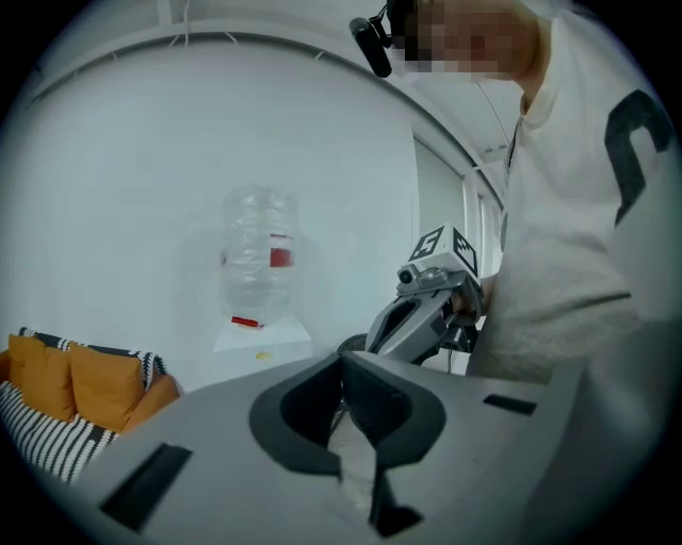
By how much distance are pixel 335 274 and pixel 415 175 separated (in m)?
1.126

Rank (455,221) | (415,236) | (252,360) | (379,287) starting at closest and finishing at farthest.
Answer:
(252,360)
(379,287)
(415,236)
(455,221)

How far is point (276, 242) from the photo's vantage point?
467 mm

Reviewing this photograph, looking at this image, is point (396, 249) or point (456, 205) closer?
point (396, 249)

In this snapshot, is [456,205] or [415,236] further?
[456,205]

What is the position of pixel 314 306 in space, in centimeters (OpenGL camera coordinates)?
(-13.9, -17.3, -84.1)

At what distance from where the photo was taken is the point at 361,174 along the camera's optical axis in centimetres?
92.8

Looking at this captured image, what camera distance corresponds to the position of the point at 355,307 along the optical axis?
3.165 ft

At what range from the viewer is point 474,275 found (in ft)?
0.488

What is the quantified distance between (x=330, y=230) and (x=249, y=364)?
713 millimetres

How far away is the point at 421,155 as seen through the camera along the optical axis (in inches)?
60.41

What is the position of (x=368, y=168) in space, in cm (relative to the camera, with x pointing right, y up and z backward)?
(18.0, 69.8, -94.9)

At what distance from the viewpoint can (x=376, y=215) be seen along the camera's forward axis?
1000 millimetres

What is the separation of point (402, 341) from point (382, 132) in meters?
1.475

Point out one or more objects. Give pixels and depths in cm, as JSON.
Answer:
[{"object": "bottle", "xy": [261, 254], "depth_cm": 44.1}]

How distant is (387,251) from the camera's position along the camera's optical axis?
1063mm

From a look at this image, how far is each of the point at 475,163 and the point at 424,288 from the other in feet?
11.082

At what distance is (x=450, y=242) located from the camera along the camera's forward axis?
0.492ft
